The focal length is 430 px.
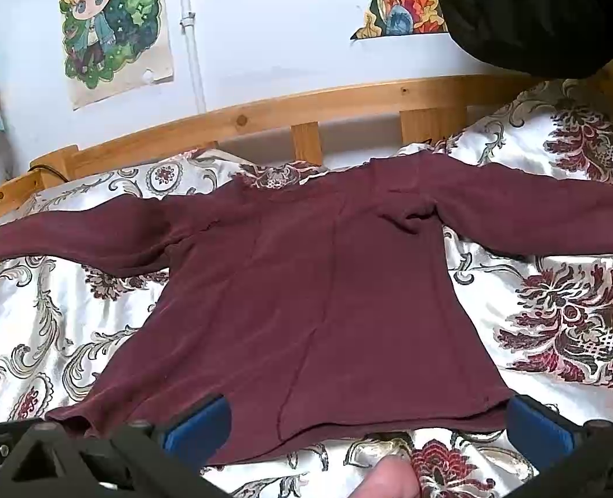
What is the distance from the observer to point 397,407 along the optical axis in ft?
0.854

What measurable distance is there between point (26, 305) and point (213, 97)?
1.676ft

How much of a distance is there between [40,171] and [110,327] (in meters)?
0.513

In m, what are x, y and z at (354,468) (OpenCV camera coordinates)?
(0.026, 0.132, 0.236)

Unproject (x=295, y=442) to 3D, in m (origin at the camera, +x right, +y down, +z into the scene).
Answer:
(-0.010, 0.123, 0.257)

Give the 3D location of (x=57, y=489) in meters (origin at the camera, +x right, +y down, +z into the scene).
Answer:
(-0.045, 0.039, 0.057)

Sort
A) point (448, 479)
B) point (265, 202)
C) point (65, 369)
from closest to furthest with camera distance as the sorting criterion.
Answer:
point (448, 479)
point (65, 369)
point (265, 202)

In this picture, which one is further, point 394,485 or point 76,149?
point 76,149

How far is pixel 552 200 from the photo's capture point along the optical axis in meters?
0.415

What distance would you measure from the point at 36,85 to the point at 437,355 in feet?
3.218

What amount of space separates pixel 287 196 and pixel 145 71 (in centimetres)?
42.8

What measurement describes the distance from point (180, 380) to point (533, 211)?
0.397m

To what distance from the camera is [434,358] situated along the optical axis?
1.030 feet

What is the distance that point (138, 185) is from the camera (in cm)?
67.1

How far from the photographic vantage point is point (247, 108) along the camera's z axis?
0.720 meters

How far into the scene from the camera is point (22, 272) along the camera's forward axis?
496mm

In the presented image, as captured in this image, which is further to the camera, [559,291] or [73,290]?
[73,290]

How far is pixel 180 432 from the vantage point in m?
0.097

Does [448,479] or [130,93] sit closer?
[448,479]

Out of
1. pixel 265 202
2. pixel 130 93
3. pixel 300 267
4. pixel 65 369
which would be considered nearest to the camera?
pixel 65 369

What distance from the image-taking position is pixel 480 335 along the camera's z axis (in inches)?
13.03

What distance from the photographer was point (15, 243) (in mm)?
532

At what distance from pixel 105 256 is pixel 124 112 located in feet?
1.334
